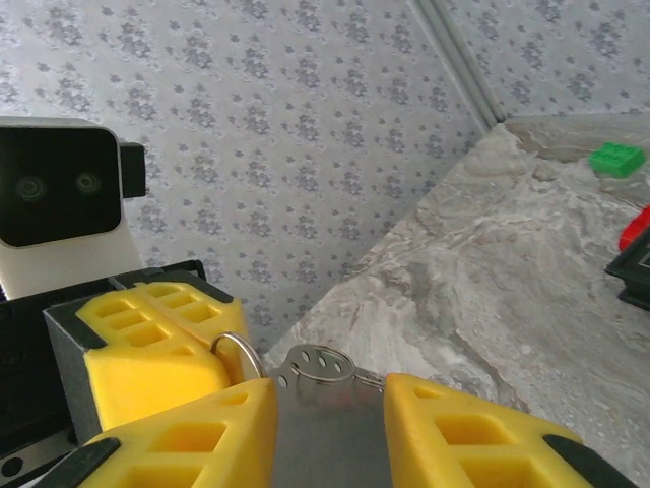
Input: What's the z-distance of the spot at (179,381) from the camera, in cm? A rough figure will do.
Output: Roughly 10 cm from the viewpoint.
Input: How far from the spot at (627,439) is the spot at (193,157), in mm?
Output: Just about 620 mm.
